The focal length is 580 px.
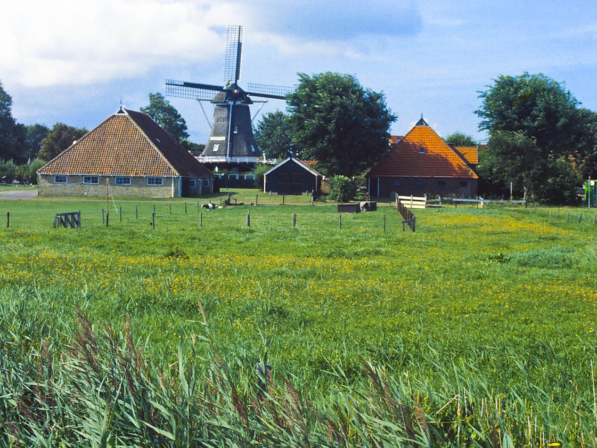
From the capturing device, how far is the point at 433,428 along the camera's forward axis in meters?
3.26

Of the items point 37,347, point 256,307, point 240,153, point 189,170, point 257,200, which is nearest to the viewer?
point 37,347

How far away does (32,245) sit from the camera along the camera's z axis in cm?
1884

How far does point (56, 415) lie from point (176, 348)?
125 inches

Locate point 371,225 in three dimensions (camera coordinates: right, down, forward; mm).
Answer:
(3798, 55, 29717)

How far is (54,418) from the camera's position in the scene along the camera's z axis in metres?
3.62

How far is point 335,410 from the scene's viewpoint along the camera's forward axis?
11.8 feet

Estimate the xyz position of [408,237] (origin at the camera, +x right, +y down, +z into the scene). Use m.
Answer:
(4.31, 0.52, 22.55)

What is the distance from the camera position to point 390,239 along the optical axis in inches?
866

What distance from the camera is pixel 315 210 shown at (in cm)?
4477

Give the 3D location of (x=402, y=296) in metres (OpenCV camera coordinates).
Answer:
(2.05, 1.42, 11.26)

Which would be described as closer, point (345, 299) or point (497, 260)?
point (345, 299)

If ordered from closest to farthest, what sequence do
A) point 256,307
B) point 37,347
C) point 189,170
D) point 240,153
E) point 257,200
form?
point 37,347
point 256,307
point 257,200
point 189,170
point 240,153

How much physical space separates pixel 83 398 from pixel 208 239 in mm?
17732

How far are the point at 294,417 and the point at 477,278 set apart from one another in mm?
11490

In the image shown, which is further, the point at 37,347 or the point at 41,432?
the point at 37,347

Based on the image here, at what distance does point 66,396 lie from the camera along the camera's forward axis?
3.71m

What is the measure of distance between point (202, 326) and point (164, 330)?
52 centimetres

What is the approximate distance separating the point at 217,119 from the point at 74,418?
7880 centimetres

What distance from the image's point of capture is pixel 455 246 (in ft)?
67.1

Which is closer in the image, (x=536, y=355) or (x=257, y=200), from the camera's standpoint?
(x=536, y=355)

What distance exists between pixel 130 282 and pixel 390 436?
9.34 meters

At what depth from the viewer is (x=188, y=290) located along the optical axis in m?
10.7
